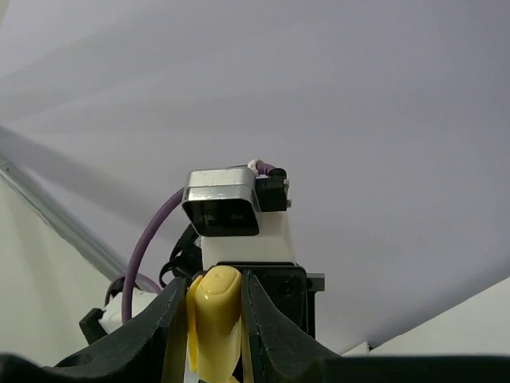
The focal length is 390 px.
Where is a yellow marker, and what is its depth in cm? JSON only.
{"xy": [217, 294], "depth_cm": 12.8}
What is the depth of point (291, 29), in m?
0.551
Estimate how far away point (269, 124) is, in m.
0.623
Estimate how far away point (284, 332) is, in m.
0.090
